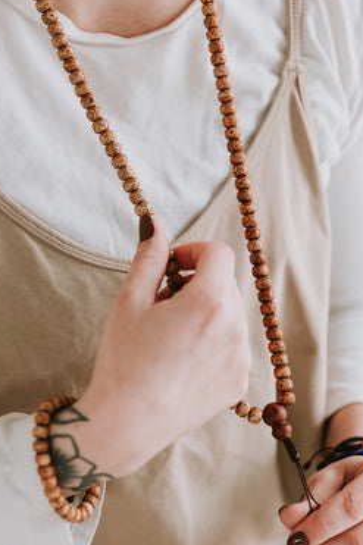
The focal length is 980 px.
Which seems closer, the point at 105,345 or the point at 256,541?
the point at 105,345

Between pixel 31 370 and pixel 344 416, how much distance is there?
0.29 m

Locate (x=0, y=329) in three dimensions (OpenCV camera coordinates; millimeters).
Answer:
(-129, 41, 703)

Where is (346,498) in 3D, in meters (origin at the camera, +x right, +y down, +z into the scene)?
(0.12, 0.16, 0.69)

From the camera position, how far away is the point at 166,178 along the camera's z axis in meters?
0.74

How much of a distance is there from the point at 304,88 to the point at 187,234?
16 cm

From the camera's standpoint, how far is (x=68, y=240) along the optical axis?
69cm

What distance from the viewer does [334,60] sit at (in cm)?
80

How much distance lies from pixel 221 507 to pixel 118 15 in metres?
0.40

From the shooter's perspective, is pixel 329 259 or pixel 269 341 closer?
pixel 269 341

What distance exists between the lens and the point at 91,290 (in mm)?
704

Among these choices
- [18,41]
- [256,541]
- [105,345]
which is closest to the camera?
[105,345]

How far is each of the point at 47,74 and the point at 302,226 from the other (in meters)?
0.24

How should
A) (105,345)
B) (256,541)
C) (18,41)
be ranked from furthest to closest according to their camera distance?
(256,541), (18,41), (105,345)

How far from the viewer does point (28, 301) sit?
70cm

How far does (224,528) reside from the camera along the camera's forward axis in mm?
797

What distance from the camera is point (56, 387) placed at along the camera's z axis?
0.72 m

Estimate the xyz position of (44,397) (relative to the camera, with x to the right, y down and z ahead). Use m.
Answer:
(-0.10, 0.09, 0.72)

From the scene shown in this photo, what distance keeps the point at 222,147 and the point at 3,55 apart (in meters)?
0.18

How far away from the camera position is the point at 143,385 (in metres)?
0.57

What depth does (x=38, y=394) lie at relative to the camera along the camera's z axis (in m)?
0.72

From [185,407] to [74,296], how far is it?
15cm

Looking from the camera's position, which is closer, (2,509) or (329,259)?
(2,509)
